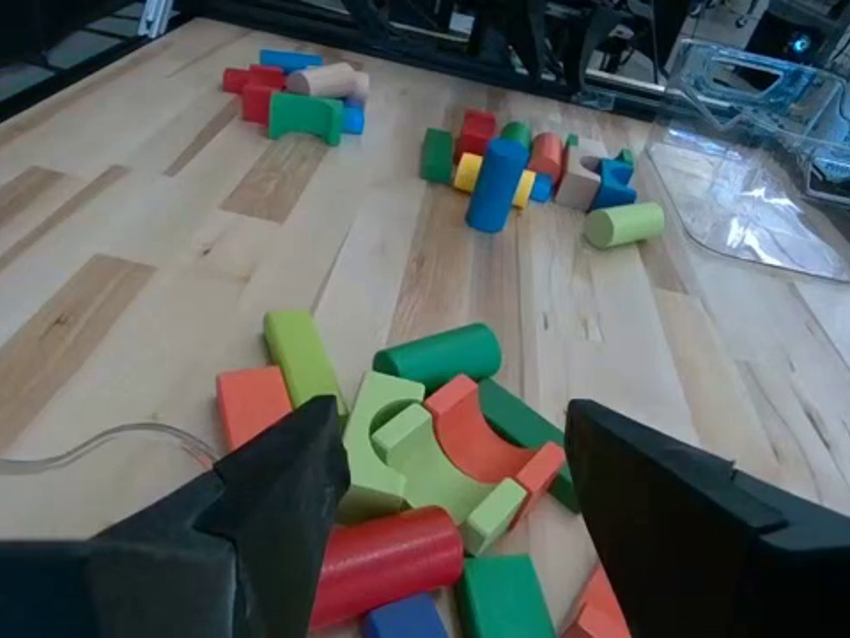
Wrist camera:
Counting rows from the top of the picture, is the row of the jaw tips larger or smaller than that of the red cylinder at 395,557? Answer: Smaller
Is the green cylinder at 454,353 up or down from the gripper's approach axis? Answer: down
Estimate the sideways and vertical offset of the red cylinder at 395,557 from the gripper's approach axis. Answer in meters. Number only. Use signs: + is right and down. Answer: -0.014, 0.092
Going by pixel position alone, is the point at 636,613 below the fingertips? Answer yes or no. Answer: Yes
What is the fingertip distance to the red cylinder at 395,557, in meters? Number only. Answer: 0.112
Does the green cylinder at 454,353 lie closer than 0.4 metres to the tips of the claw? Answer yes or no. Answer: Yes
